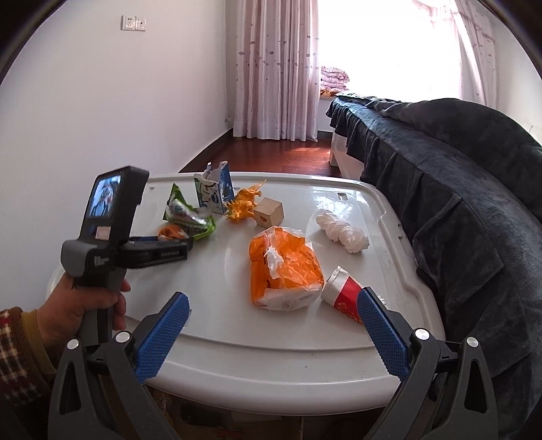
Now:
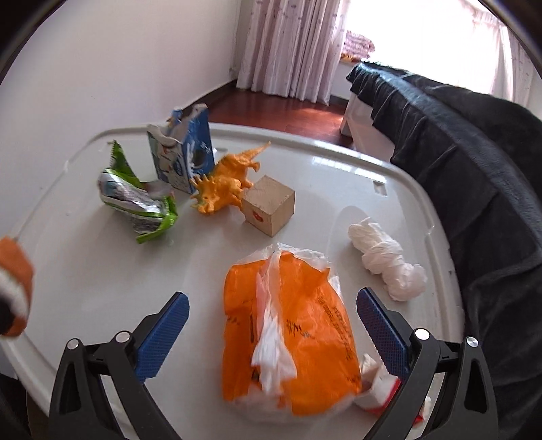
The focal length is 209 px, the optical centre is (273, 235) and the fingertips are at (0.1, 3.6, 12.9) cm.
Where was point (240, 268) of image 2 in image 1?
[256, 239]
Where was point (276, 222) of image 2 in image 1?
[274, 220]
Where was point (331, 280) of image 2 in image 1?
[306, 244]
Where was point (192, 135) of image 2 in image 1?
[222, 179]
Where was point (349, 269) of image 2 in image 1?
[320, 241]
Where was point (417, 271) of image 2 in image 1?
[358, 230]
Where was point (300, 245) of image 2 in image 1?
[286, 227]
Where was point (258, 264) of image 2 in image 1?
[265, 235]
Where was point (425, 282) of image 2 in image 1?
[365, 236]
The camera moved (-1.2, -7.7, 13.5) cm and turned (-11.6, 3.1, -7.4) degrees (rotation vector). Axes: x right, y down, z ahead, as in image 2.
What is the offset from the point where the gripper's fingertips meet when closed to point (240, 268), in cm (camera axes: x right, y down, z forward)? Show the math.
Match in image 1: (256, 239)
Lens distortion: small
Without the rotation = (256, 239) rotated by (11.6, -3.1, 7.4) degrees = (247, 193)
Shift in y = 193 - 268 = -75 px
Pixels from centre = 193 - 235 = -42 px
Depth = (focal length × move down - pixels from centre × move ahead) / shift = (209 × (-7.7) - (-42) × 13.5) / (-75) = (-1609.3 - (-567)) / (-75) = -1042.3 / (-75) = 13.9 cm
Right of the camera = (x - centre x) × depth / focal length = (240 - 273) × 13.9 / 209 = -2.2 cm
Down from the camera = (y - centre y) × depth / focal length = (268 - 235) × 13.9 / 209 = 2.2 cm
Offset = (right, down, depth) - fingertips = (-2.2, 2.2, 13.9) - (0.1, 3.6, 12.9) = (-2.3, -1.4, 1.0) cm
If I closed now, would that point be between the fingertips? maybe
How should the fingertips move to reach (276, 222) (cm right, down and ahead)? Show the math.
Match in image 1: (274, 220)
Lens distortion: small
Without the rotation = (274, 220) rotated by (11.6, -3.1, 7.4) degrees = (267, 176)
Shift in y = 176 - 222 = -46 px
Pixels from centre = 176 - 235 = -59 px
Depth = (focal length × move down - pixels from centre × move ahead) / shift = (209 × (-7.7) - (-59) × 13.5) / (-46) = (-1609.3 - (-796.5)) / (-46) = -812.8 / (-46) = 17.7 cm
Right of the camera = (x - centre x) × depth / focal length = (276 - 273) × 17.7 / 209 = 0.3 cm
Down from the camera = (y - centre y) × depth / focal length = (222 - 235) × 17.7 / 209 = -1.1 cm
Offset = (right, down, depth) - fingertips = (0.3, -1.1, 17.7) - (0.1, 3.6, 12.9) = (0.2, -4.7, 4.8) cm
If I closed now, would that point be between the fingertips? no
